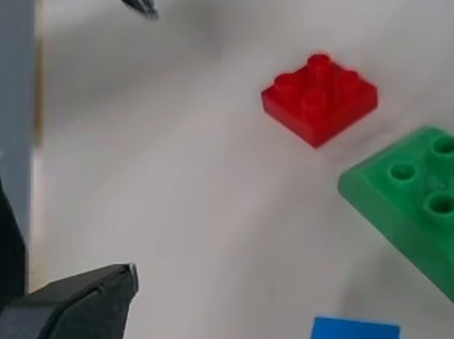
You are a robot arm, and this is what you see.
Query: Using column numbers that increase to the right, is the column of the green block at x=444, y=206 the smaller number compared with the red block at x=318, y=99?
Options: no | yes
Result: no
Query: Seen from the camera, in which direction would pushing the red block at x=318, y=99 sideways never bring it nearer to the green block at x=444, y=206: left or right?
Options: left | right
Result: left
